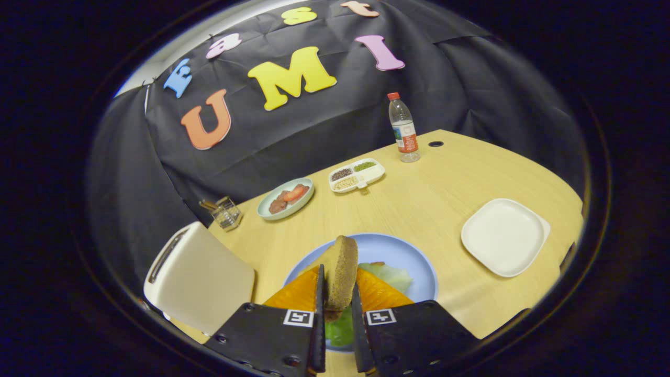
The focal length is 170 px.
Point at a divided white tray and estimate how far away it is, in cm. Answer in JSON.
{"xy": [357, 175], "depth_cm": 48.8}
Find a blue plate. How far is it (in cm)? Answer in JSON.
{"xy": [408, 256], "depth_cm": 19.3}
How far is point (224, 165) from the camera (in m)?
0.691
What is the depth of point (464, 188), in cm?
28.0
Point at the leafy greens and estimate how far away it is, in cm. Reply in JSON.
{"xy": [387, 275], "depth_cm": 17.6}
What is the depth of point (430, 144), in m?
0.535
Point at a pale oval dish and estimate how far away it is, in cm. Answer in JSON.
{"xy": [285, 199], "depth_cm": 50.8}
